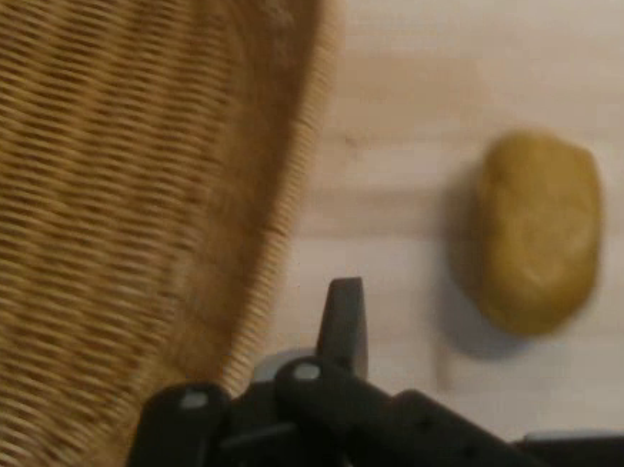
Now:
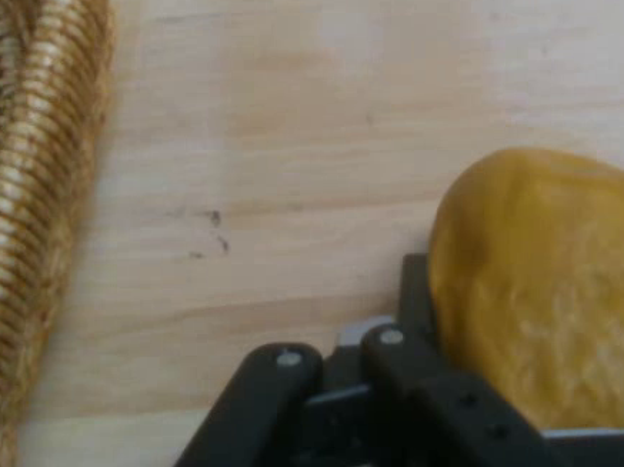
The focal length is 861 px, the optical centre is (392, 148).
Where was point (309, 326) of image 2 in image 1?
[406, 205]
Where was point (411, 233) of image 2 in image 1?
[462, 161]
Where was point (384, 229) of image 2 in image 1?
[447, 158]
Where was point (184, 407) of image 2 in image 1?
[341, 241]
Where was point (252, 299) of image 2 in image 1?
[375, 189]
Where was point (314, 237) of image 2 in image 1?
[409, 159]
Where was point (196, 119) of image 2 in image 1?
[342, 88]
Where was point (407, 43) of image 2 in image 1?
[462, 55]
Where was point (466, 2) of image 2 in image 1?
[496, 34]
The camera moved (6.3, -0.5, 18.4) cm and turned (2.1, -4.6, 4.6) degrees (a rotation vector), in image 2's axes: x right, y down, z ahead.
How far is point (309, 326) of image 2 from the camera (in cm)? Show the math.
Same point in image 1: (406, 205)
Lens distortion: small
With the camera's turn undone = (406, 205) rotated by (-2.1, 4.6, -4.6) degrees = (481, 233)
Parallax in x = 481 − 309 = 172 px
Pixels from centre = 481 − 392 = 89 px
Depth = (focal length × move right − pixels from centre × move ahead) ÷ parallax = (861 × 6.3 − 89 × 18.4) ÷ 172 = (5424.3 − 1637.6) ÷ 172 = 3786.7 ÷ 172 = 22.0 cm
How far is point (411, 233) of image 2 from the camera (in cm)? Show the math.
Same point in image 1: (462, 161)
Lens distortion: small
With the camera's turn undone = (462, 161) rotated by (-2.1, 4.6, -4.6) degrees = (534, 184)
Parallax in x = 534 − 411 = 123 px
Pixels from centre = 534 − 392 = 142 px
Depth = (focal length × move right − pixels from centre × move ahead) ÷ parallax = (861 × 6.3 − 142 × 18.4) ÷ 123 = (5424.3 − 2612.8) ÷ 123 = 2811.5 ÷ 123 = 22.9 cm
